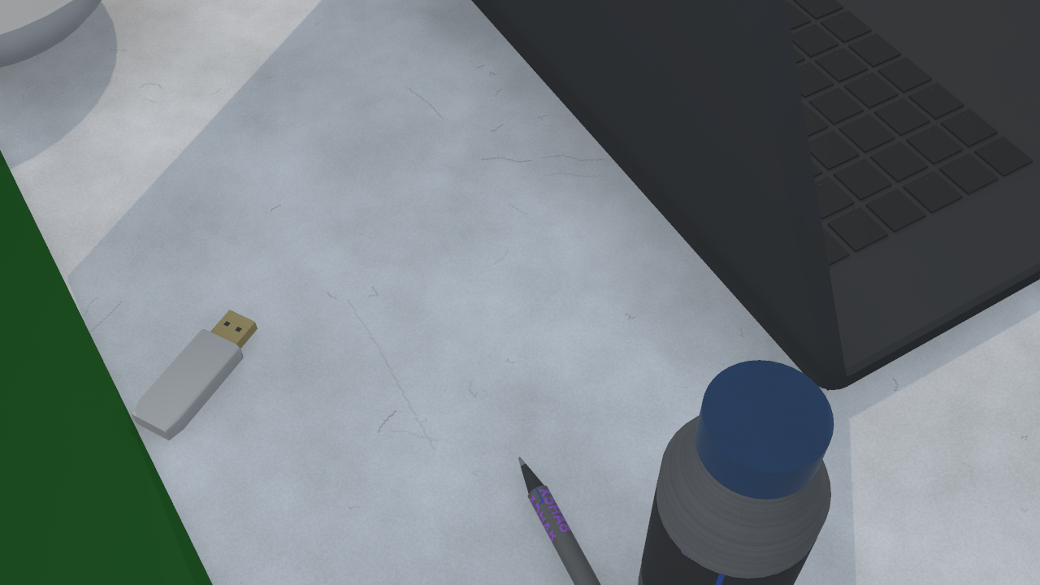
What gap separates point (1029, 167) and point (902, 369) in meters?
0.111

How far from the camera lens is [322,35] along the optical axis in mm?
492

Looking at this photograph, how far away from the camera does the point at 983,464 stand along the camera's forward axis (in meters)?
0.352

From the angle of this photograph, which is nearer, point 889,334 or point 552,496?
point 552,496

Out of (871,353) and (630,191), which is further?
(630,191)

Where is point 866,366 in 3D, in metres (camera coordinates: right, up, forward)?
(0.120, -0.026, 0.364)

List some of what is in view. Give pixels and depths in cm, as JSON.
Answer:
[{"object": "plug", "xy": [193, 376], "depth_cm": 36.8}]

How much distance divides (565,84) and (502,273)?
0.086 metres

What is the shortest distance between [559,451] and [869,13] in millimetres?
263

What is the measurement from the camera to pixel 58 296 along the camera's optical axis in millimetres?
397

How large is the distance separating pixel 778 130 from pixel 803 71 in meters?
0.245

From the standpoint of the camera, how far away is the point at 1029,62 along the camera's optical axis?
456 millimetres

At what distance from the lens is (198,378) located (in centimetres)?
36.7

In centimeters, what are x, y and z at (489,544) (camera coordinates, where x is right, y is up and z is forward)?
(-1.0, -8.1, 33.7)

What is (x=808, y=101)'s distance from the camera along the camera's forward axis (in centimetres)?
44.3

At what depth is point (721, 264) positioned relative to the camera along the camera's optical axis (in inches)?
15.10

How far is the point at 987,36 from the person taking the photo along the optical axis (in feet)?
1.533

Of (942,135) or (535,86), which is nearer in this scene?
(942,135)
